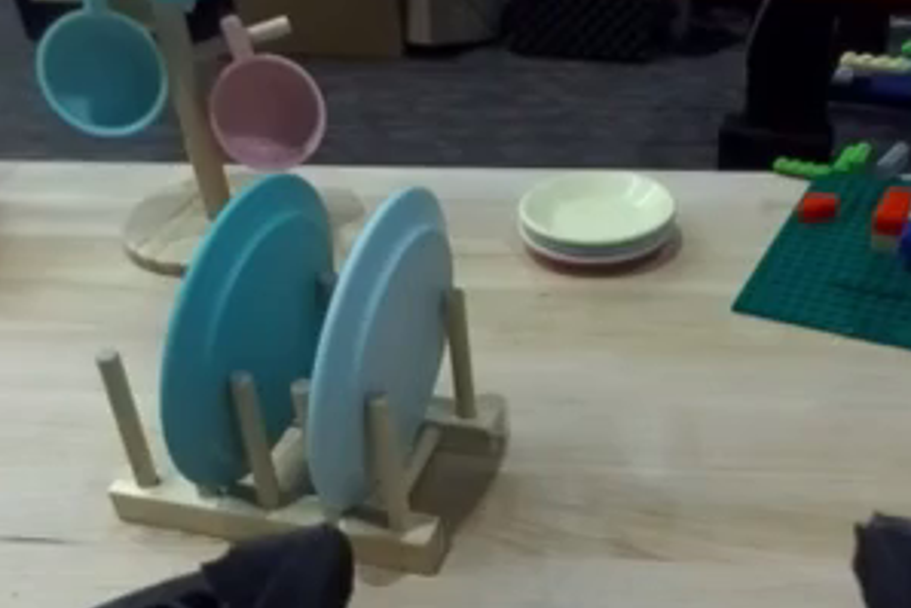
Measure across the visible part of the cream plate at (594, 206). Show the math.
Physical size ≈ 7.7 cm
Edges: (521, 210), (674, 210)
Apparent size = 674 − 521 = 153 px
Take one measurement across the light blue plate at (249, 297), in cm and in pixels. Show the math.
Physical size ≈ 10.9 cm
Edges: (209, 487), (278, 174)
Apparent size = √((278 − 209)² + (487 − 174)²) = 321 px
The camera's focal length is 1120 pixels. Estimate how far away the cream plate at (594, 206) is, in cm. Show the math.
Distance = focal length × physical size / apparent size = 1120 × 7.7 / 153 = 56.4 cm
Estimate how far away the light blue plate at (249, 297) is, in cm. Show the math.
Distance = focal length × physical size / apparent size = 1120 × 10.9 / 321 = 38.0 cm
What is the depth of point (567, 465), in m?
0.440
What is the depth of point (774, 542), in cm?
40.5
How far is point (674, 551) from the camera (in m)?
0.403
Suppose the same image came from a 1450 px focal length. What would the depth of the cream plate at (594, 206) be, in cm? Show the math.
Distance = focal length × physical size / apparent size = 1450 × 7.7 / 153 = 73.0 cm
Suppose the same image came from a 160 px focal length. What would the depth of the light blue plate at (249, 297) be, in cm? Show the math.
Distance = focal length × physical size / apparent size = 160 × 10.9 / 321 = 5.4 cm
